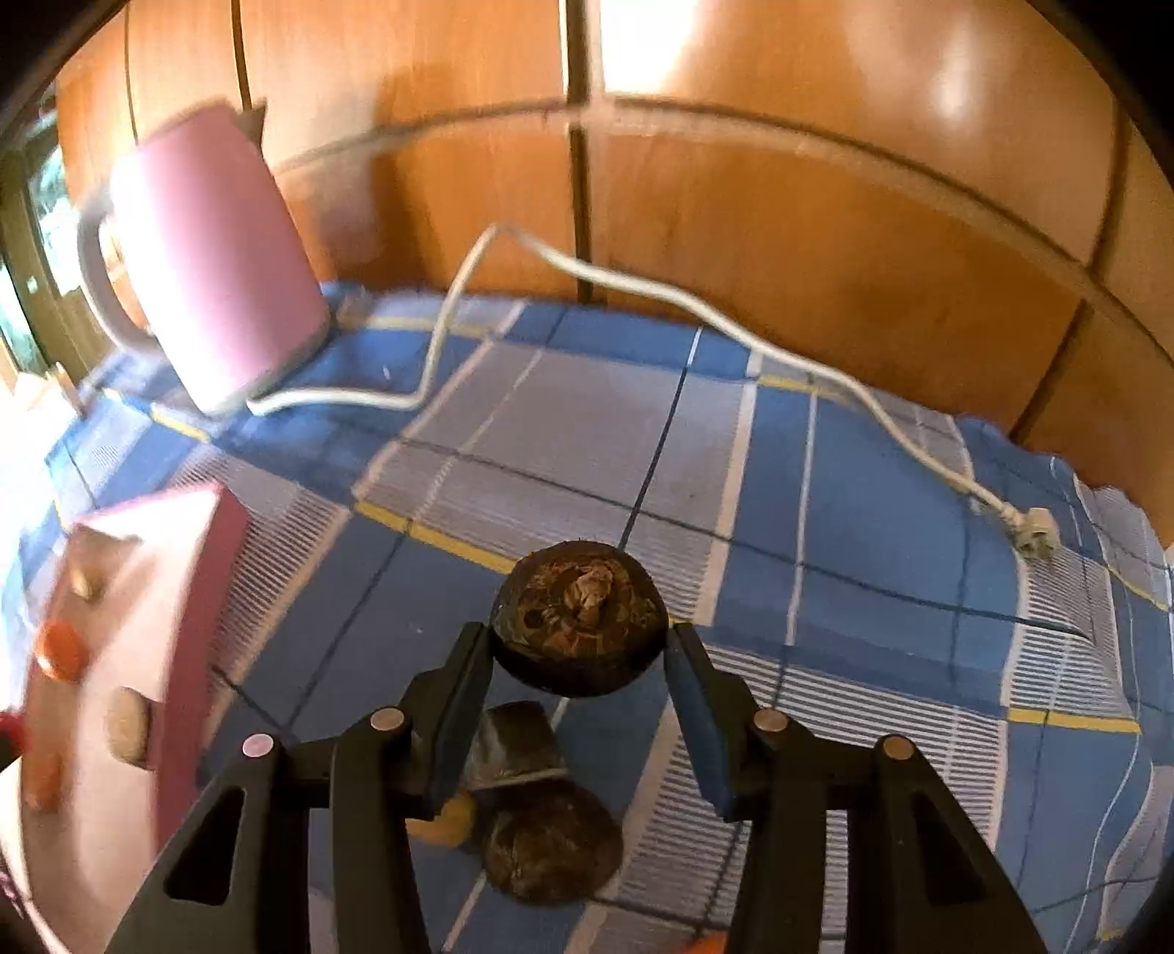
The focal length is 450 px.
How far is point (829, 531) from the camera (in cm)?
19.3
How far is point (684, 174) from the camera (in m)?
0.229
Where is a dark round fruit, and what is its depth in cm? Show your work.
Pixel: (580, 617)
Edge pixels: (491, 618), (668, 618)
Span in the image = 668 − 491 = 177 px
Actual span ≈ 4.5 cm
Depth = focal length × actual span / span in the image = 450 × 4.5 / 177 = 11.4 cm
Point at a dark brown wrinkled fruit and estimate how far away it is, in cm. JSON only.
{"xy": [556, 846], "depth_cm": 10.5}
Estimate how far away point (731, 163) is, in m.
0.211
